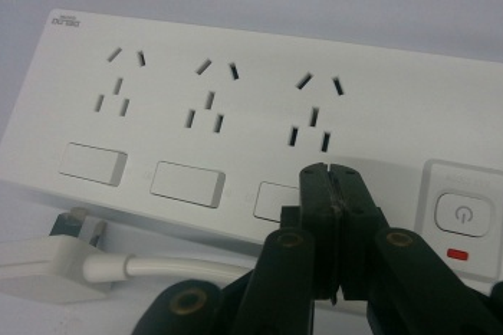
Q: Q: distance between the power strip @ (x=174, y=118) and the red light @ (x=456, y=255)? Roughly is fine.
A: About 5 inches.
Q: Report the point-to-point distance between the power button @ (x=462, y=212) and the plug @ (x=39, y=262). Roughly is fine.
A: About 6 inches.
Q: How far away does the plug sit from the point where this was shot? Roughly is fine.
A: About 4 inches.
